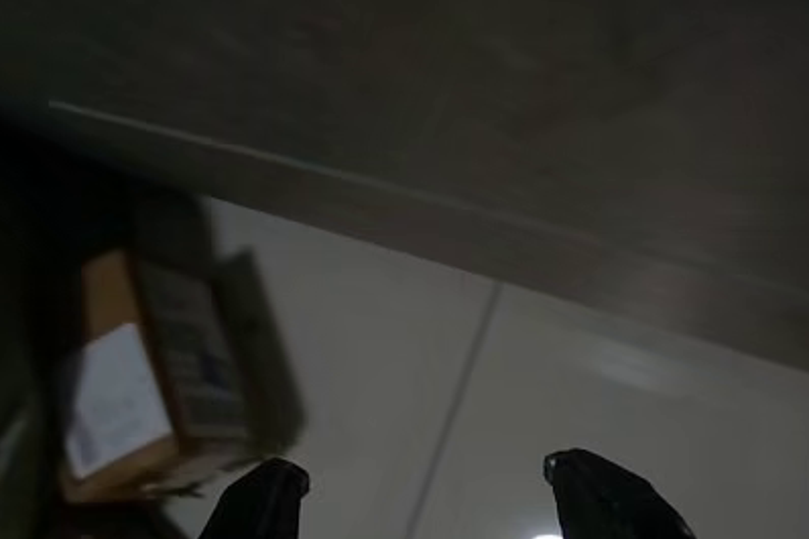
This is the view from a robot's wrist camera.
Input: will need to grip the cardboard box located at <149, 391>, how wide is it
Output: roughly 151 mm
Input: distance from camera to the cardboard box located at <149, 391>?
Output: roughly 654 mm
